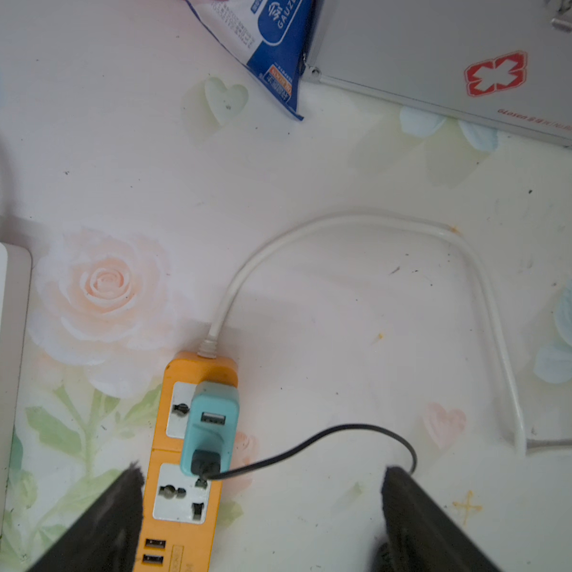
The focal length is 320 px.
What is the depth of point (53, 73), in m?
0.236
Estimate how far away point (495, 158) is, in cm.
27.1
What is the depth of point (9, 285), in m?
0.210
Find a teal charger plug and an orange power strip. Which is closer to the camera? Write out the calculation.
Teal charger plug: at (212, 413), depth ≈ 17.0 cm
Orange power strip: at (180, 499), depth ≈ 21.1 cm
Depths: 17.0 < 21.1
Closer to the camera: teal charger plug
